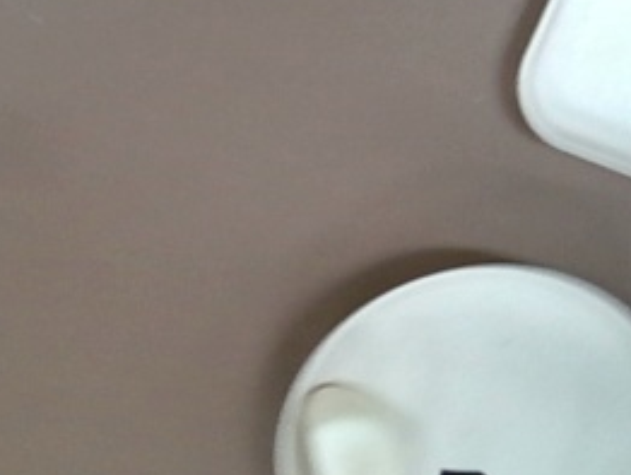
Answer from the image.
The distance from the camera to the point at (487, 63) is 44.6 centimetres.
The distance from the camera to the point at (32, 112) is 43.7 centimetres.
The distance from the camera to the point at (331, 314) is 48.0 centimetres.
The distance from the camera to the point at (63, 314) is 46.9 centimetres.
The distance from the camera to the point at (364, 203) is 46.3 centimetres.
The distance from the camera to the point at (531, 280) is 47.2 centimetres.
